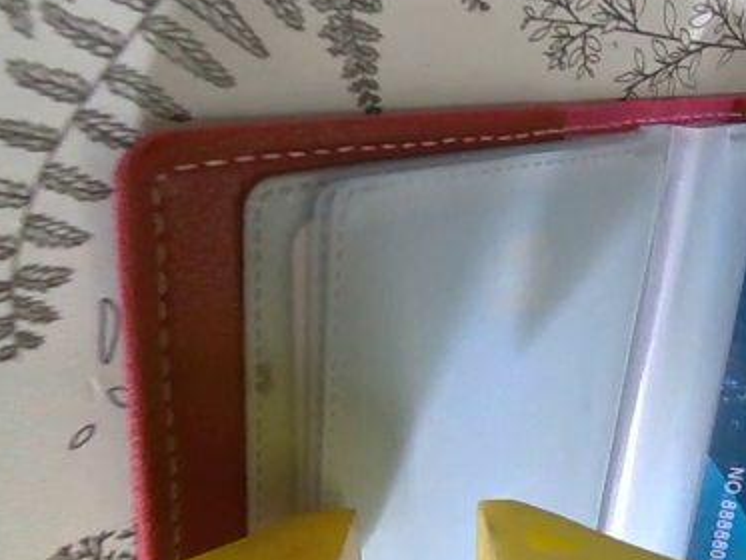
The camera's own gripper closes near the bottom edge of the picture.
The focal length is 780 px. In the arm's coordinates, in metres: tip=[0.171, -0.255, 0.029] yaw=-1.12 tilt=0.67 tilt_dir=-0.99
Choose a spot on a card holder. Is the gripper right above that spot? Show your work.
Card holder: pixel (209, 357)
Going straight down, the gripper lands at: (374, 503)
Error right in the picture ≈ -0.019 m
Error up in the picture ≈ 0.027 m
Picture right, in the arm's axes = (cos(yaw), sin(yaw)) = (cos(-1.12), sin(-1.12)) = (0.436, -0.900)
Picture up, in the arm's axes = (-sin(yaw), cos(yaw)) = (0.900, 0.436)
Move = error right × picture right + error up × picture up = -0.019 × (0.436, -0.900) + 0.027 × (0.900, 0.436) = (0.016, 0.029) m
Goal = tip + move = (0.171, -0.255) + (0.016, 0.029) = (0.187, -0.226) m
Length of the move = √(0.016² + 0.029²) = 0.033 m
Lined up (within 0.02 m)? 0.033 ≥ 0.02, so no
